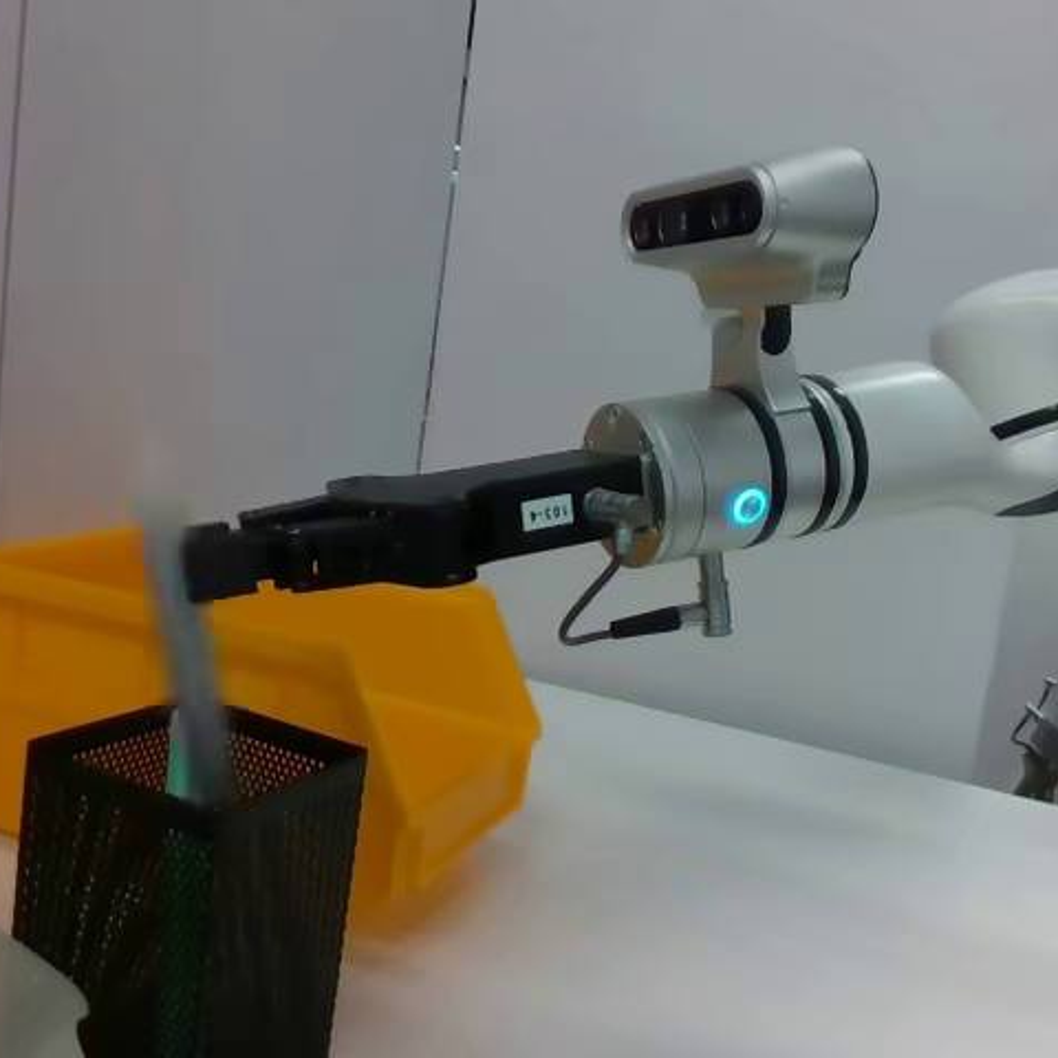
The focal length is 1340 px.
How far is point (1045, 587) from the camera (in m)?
2.537
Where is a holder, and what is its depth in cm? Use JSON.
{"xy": [195, 907], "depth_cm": 36.3}
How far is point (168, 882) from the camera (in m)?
0.367
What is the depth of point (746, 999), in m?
0.519
